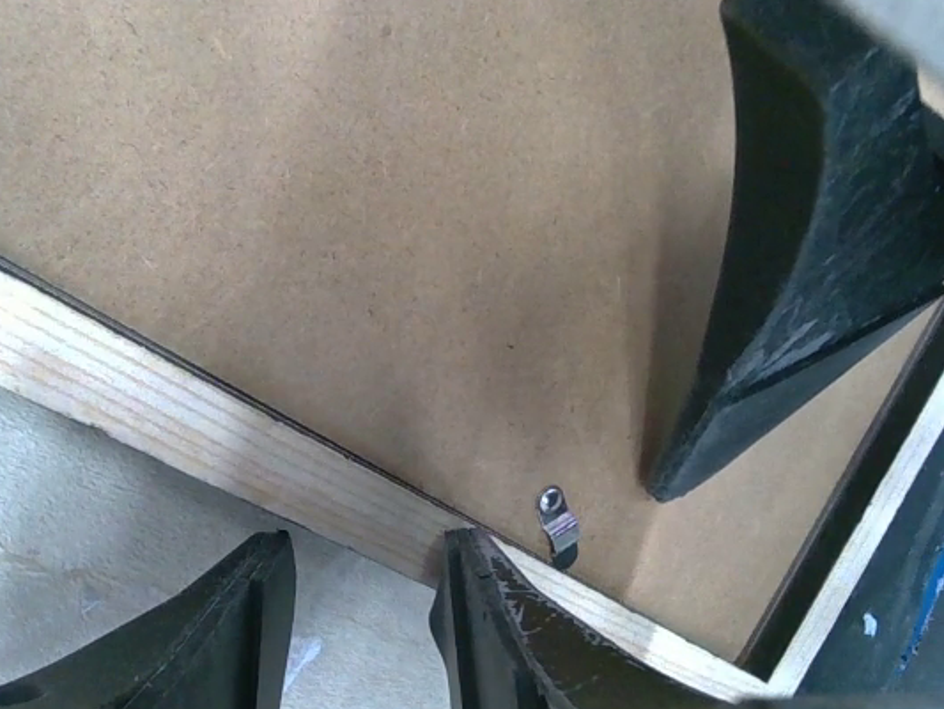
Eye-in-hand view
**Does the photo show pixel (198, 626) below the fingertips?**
yes

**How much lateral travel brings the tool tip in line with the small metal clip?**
right: 0.042m

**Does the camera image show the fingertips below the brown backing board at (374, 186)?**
yes

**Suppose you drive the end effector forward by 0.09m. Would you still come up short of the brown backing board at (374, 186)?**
no

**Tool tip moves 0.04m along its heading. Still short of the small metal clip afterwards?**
no

